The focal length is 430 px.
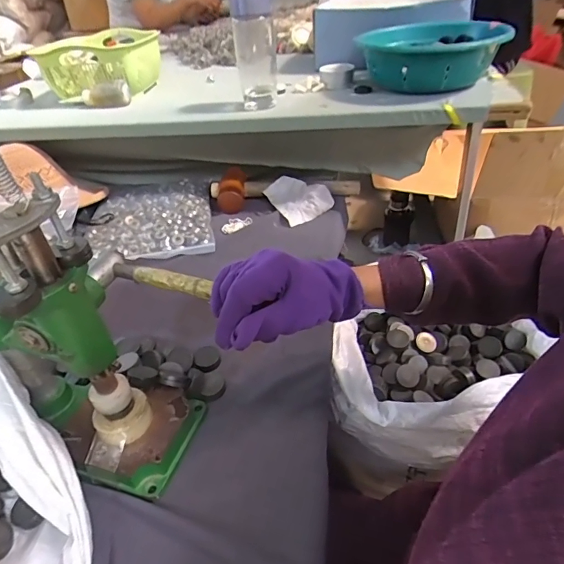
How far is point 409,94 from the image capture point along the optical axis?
74.0 cm

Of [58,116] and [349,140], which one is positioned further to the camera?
[58,116]

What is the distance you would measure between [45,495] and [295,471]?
0.228m

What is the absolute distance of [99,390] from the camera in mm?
423

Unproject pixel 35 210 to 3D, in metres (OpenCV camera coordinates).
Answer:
(-0.183, -0.053, 0.319)

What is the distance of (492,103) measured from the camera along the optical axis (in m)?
0.678

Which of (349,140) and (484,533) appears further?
(349,140)

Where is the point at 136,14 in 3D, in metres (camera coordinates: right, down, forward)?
(-0.655, -1.201, 1.925)

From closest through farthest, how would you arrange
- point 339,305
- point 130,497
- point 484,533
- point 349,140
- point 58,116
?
point 484,533
point 339,305
point 130,497
point 349,140
point 58,116

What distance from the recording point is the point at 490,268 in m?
0.385

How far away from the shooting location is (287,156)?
2.877 ft

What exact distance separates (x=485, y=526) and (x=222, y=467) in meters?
0.289

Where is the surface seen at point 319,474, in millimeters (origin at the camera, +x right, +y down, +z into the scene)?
(38, 195, 434)

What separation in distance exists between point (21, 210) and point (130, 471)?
267 mm

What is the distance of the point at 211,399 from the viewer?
51.0 cm

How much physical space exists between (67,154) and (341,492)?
2.883 ft

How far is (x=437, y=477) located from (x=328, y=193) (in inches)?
20.18

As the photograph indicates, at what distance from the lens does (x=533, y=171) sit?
3.119ft

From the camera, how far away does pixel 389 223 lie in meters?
1.574

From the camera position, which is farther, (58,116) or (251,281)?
(58,116)

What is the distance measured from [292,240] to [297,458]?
0.433 metres

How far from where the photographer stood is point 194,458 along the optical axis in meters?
0.458

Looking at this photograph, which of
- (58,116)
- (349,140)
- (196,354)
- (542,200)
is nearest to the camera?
(196,354)
